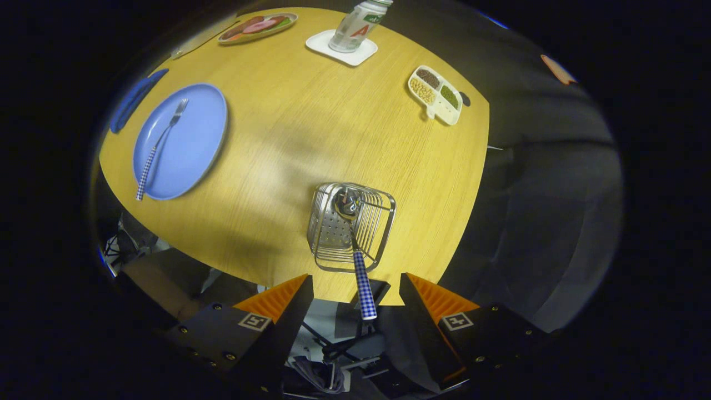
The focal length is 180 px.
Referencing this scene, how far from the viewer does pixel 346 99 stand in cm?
25.8

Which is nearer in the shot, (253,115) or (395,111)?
(253,115)

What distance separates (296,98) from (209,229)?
27.4 cm

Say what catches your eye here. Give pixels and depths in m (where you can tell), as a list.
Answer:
- can [358,25]
- wire cutlery holder [350,226]
- wooden table [311,128]: 0.248 m
- blue plate [180,141]

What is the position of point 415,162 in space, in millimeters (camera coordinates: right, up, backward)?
(105, 98, -325)

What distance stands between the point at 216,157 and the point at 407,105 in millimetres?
359

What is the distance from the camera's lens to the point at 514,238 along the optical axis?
0.416 metres

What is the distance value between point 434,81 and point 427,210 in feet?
1.154

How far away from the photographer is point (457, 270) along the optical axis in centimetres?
47.3

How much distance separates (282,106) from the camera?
22.3 cm

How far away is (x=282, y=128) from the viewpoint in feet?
0.758

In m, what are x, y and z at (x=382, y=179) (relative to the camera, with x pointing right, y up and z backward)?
(0.039, 0.054, -0.305)

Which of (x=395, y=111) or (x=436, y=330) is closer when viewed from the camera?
(x=436, y=330)

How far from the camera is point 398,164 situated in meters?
0.312

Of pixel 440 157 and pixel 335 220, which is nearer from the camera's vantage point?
pixel 335 220

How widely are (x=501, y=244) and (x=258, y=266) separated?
65.9 centimetres

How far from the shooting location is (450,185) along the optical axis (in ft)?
1.209

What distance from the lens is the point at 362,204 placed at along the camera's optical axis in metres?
0.288
